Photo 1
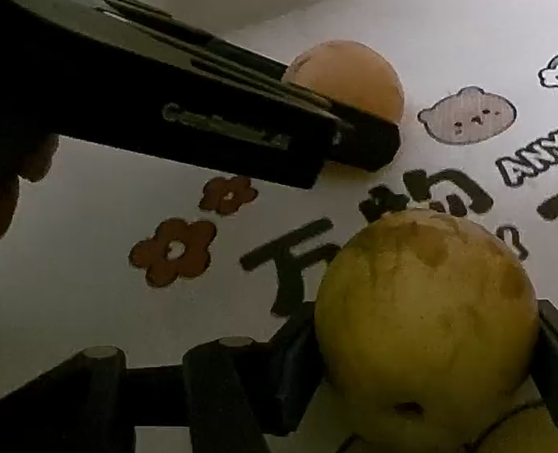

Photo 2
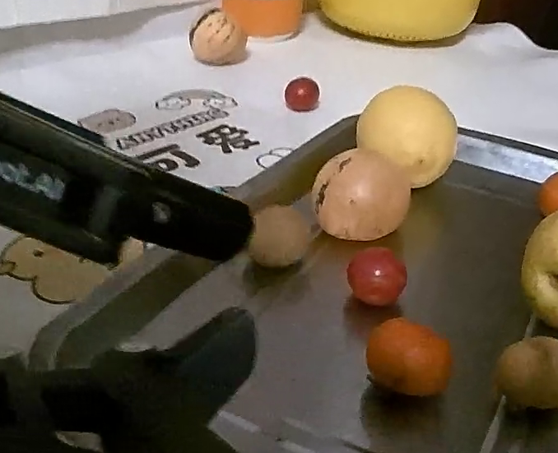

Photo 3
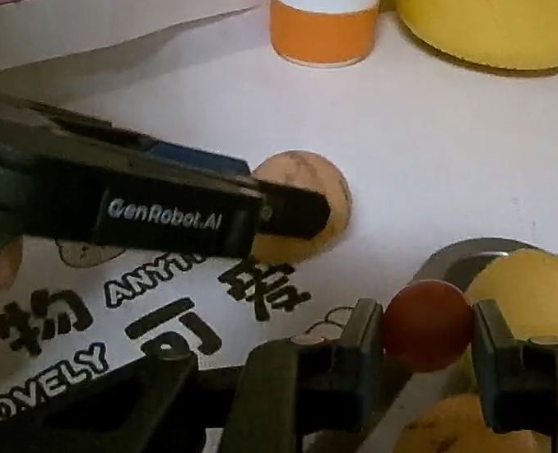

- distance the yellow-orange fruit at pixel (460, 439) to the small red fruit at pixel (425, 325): 2.0in
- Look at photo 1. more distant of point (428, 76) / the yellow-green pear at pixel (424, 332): point (428, 76)
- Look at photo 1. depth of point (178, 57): 5.2in
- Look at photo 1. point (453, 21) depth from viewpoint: 11.3in
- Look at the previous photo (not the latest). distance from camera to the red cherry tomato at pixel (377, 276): 9.6in
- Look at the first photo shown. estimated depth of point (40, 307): 8.2in
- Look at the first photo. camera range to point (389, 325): 4.2in
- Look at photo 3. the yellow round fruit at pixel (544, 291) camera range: 7.6in
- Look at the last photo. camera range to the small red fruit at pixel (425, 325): 5.5in
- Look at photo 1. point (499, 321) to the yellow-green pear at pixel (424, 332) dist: 0.6in
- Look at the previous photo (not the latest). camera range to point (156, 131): 15.4in
